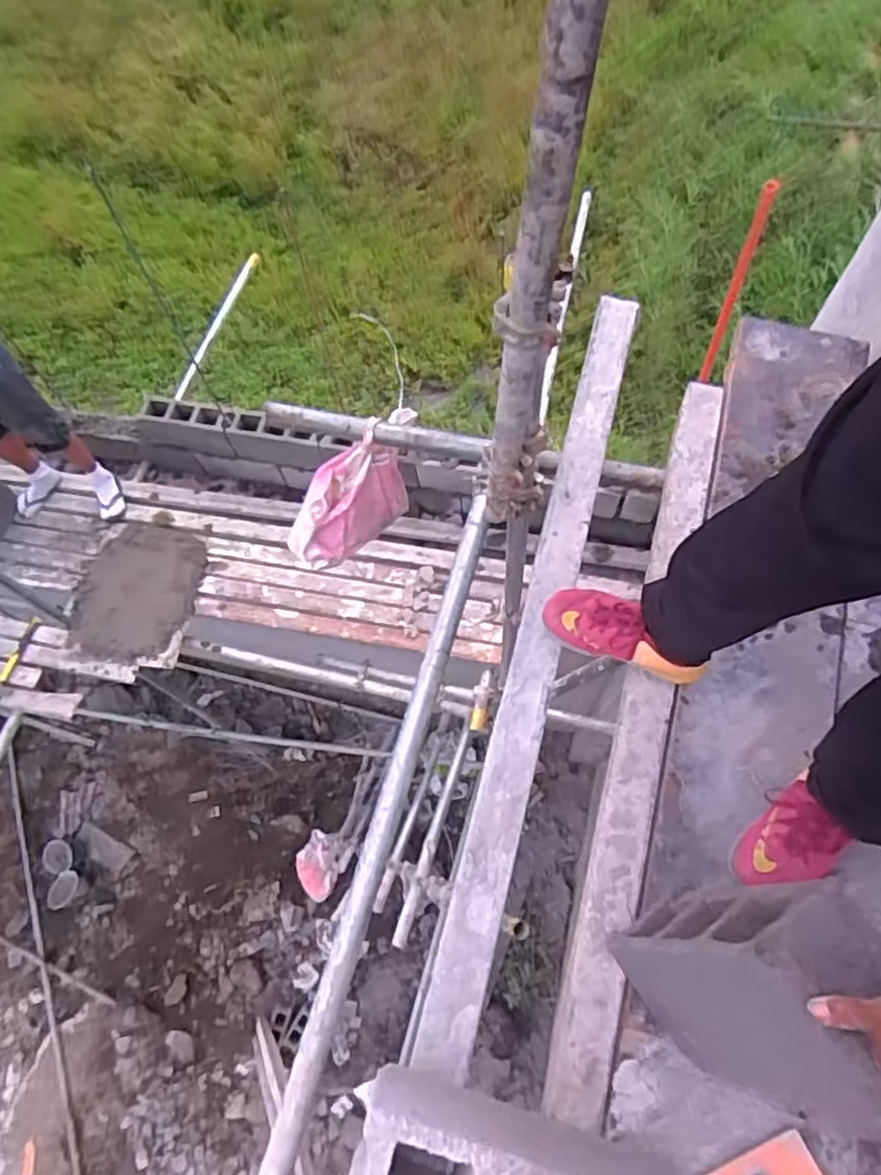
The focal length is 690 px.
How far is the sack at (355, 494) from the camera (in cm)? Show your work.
Endpoints: (291, 552), (398, 457)
Actual size ≈ 32.3 cm
Size in pixels = √((398 − 291)² + (552 − 457)²) = 143 px
Depth = focal length × actual size ÷ size in pixels = 690 × 32.3 ÷ 143 = 155.9 cm
